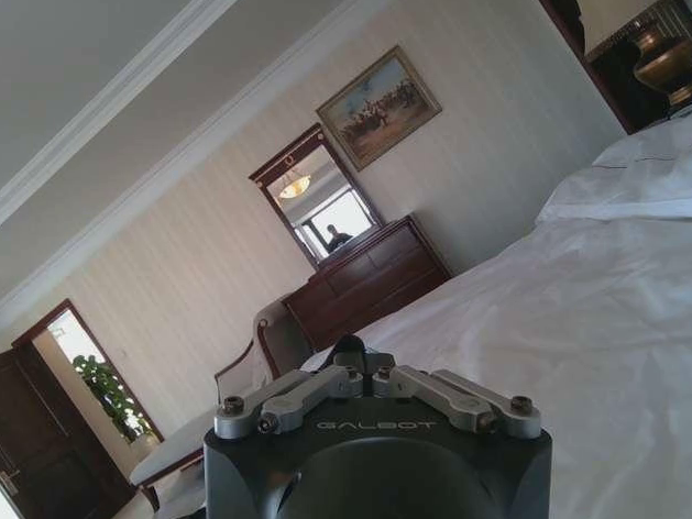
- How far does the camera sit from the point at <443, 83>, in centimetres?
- Around 324.3 centimetres
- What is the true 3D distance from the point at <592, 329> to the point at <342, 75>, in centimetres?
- Around 319.2 centimetres
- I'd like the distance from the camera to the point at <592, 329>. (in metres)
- Around 0.613 metres
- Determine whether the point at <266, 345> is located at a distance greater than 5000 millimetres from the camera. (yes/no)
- No
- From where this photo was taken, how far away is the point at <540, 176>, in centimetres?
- Around 320.1 centimetres
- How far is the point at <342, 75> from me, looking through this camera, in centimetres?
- Around 337.9 centimetres
